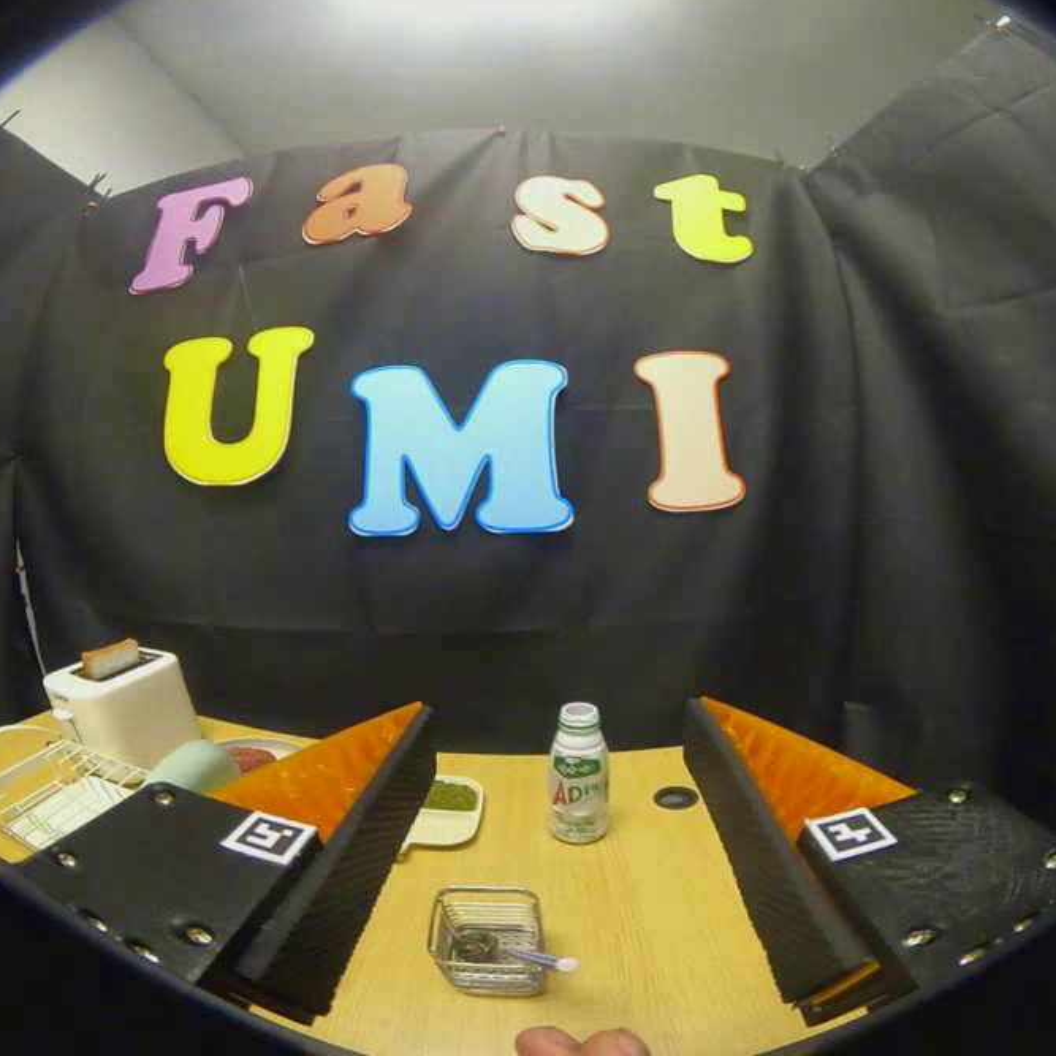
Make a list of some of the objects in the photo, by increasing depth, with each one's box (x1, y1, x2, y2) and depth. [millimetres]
1. white bottle: [548, 701, 610, 844], 418 mm
2. yellow letter U: [163, 326, 313, 486], 701 mm
3. orange letter a: [302, 163, 412, 245], 756 mm
4. blue letter M: [348, 359, 573, 537], 779 mm

